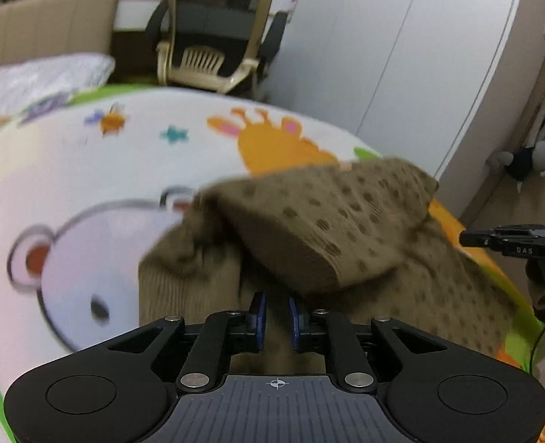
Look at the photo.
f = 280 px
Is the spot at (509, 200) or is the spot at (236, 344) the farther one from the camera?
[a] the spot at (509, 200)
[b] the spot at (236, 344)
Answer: a
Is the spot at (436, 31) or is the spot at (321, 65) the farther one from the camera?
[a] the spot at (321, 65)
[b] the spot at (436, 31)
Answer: a
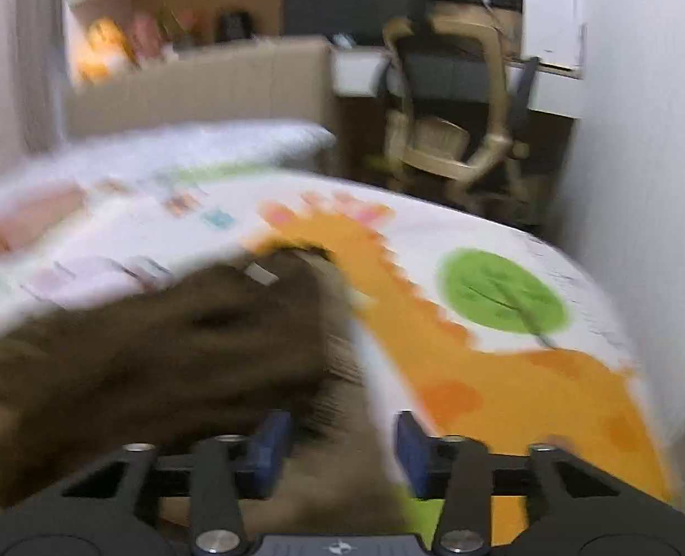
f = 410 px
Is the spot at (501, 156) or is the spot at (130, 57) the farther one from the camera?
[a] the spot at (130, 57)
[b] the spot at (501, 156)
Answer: a
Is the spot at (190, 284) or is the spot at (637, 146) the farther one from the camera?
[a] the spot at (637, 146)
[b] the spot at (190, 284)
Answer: a
